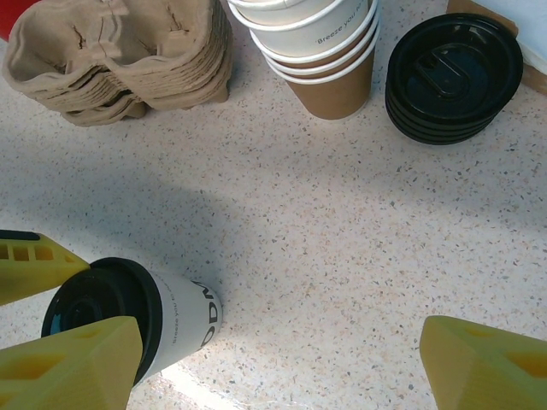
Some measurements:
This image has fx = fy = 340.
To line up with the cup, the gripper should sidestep left.
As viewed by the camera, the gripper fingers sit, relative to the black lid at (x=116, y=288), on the right.
